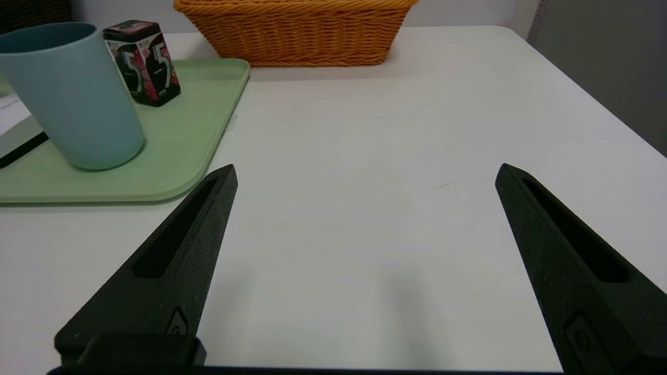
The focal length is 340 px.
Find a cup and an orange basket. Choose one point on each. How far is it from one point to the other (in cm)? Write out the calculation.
Cup: at (72, 98), depth ≈ 24.6 cm
Orange basket: at (296, 31), depth ≈ 41.3 cm
Gap in the image plane ≈ 19.3 cm
Depth gap = 41.3 − 24.6 = 16.7 cm
Distance = √(gap in the image plane² + depth gap²) = √(19.3² + 16.7²) = 25.5 cm
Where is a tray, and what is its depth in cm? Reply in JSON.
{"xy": [177, 151], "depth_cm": 31.5}
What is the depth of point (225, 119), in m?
0.346
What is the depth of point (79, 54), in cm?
23.6
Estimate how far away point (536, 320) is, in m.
0.189
